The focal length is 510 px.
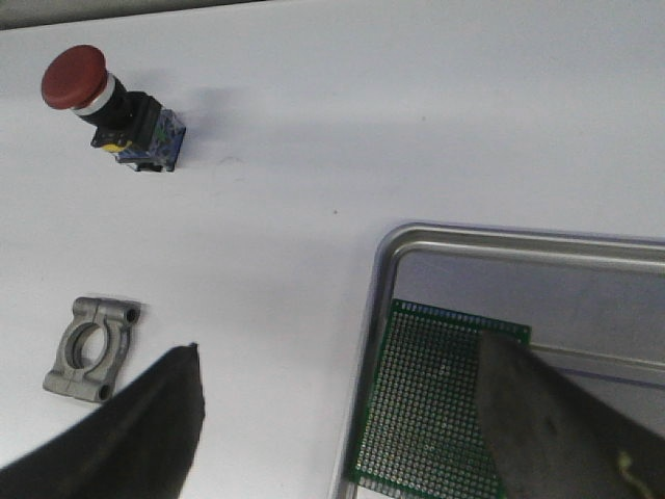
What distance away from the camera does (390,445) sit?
217mm

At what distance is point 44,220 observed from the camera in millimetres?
341

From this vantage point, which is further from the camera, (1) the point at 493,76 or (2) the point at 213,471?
(1) the point at 493,76

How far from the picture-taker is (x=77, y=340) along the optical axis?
0.940ft

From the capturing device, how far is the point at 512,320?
22.1 cm

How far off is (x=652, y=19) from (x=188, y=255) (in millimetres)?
270

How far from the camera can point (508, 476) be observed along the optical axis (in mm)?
101

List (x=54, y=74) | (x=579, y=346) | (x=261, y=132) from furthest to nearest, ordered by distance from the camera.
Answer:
(x=261, y=132), (x=54, y=74), (x=579, y=346)

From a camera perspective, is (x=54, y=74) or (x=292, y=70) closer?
(x=54, y=74)

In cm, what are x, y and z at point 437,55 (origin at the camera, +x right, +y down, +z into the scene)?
(6.1, -10.2, 28.9)

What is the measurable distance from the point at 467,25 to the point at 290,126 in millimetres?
114

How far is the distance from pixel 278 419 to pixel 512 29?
0.235m

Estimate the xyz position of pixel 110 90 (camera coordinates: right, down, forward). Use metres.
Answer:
(-0.114, -0.077, 0.270)

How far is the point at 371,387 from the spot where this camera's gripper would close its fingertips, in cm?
11.8

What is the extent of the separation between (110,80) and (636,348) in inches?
10.82

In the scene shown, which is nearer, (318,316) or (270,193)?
(318,316)

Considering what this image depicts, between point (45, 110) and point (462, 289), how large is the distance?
1.095ft

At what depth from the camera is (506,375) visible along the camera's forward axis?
98 mm

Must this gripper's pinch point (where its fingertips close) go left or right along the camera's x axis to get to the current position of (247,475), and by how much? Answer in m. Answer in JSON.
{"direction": "left", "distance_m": 0.040}

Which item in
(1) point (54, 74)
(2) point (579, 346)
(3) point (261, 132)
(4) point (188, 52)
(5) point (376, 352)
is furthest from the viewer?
(4) point (188, 52)

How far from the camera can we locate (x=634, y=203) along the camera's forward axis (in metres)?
0.225

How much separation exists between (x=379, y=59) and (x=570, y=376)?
7.77 inches

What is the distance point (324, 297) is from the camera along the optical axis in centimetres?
25.5

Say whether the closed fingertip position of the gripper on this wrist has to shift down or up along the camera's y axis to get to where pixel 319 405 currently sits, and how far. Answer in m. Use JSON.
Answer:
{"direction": "down", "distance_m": 0.045}

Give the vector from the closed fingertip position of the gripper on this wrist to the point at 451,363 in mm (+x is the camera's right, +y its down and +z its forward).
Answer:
(50, 22, 105)

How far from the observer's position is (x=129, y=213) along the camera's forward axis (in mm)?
318

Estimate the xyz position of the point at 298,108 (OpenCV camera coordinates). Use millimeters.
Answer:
(-18, -77, 307)
